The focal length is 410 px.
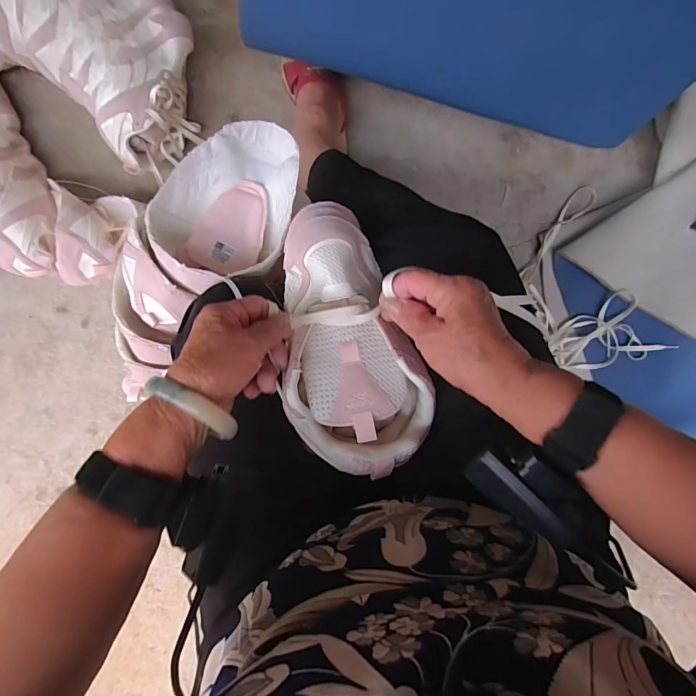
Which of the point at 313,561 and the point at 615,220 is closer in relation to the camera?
the point at 313,561

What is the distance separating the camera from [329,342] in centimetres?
33.7

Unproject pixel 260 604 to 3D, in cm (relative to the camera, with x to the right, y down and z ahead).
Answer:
(-6.1, 18.1, 29.1)

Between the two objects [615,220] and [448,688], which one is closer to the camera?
[448,688]

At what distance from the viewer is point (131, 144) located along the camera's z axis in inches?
25.19

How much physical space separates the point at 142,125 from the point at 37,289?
0.38m

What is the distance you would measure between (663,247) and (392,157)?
46.9 cm

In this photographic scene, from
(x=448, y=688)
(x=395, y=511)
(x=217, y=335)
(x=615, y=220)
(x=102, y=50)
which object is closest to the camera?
(x=448, y=688)

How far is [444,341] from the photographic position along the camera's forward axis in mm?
271

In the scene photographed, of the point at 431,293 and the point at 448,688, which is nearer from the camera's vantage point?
the point at 448,688

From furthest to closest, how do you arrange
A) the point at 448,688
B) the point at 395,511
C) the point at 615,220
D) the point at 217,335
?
the point at 615,220
the point at 395,511
the point at 217,335
the point at 448,688

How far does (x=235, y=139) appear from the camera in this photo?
0.49 metres

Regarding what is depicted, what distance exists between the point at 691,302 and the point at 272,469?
895 millimetres

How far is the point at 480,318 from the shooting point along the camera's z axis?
0.27m

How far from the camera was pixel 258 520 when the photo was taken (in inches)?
13.53

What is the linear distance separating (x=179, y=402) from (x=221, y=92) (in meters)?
0.66

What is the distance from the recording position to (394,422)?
375 mm

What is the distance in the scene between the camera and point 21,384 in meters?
0.78

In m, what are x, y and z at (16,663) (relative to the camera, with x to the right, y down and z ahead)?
(-0.157, 0.150, 0.196)

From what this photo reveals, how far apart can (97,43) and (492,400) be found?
71.8 centimetres

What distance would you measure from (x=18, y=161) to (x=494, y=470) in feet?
2.71

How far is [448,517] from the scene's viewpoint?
0.31m

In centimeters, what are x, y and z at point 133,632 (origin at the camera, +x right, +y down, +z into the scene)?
(-43.8, 58.1, 84.6)
